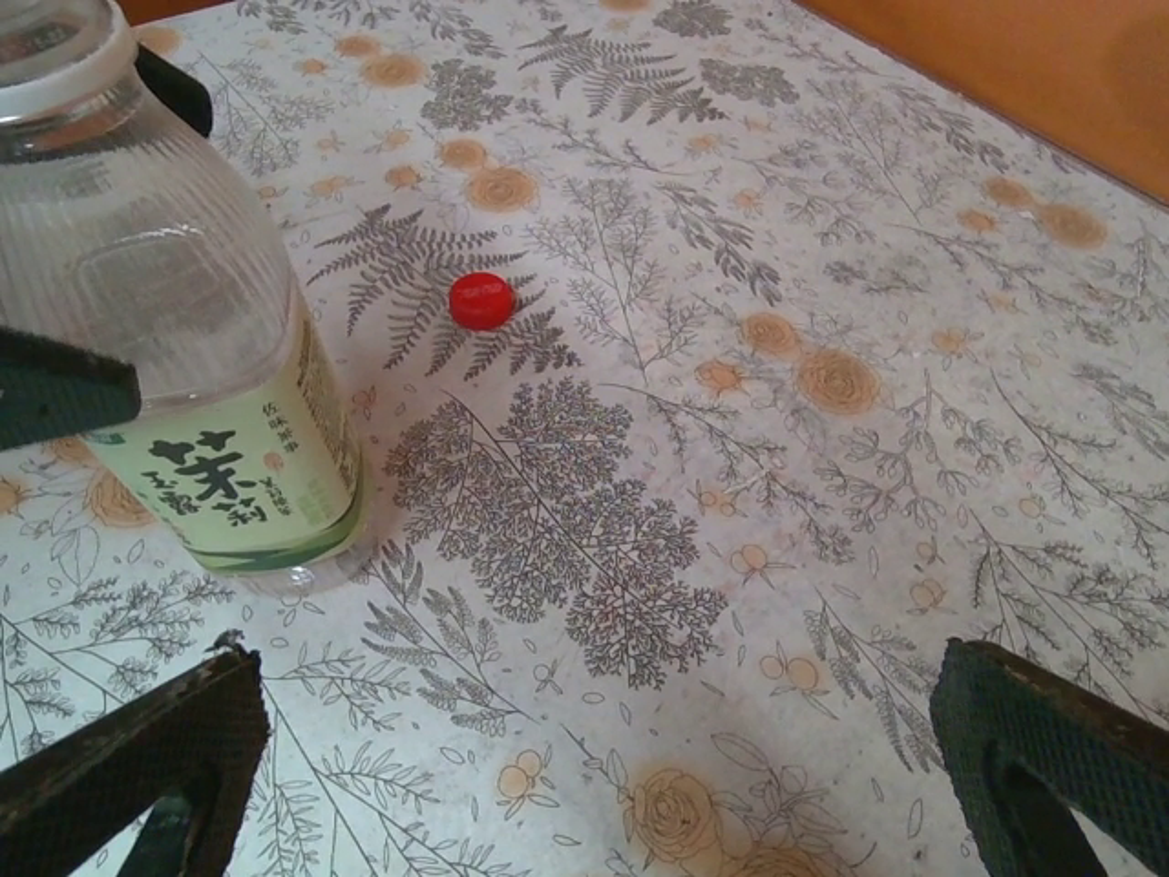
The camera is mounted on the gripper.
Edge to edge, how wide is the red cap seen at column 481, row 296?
The red cap seen at column 481, row 296: about 30 mm.
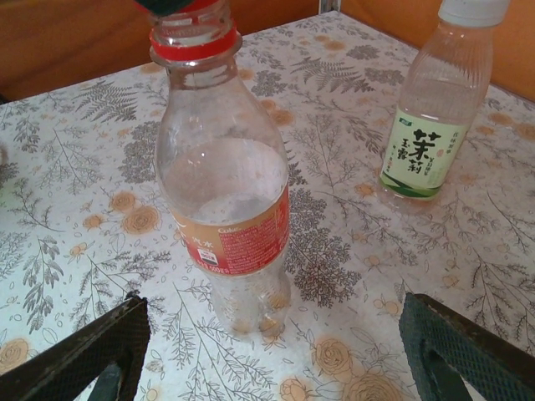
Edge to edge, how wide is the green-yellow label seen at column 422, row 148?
The green-yellow label seen at column 422, row 148: about 55 mm.
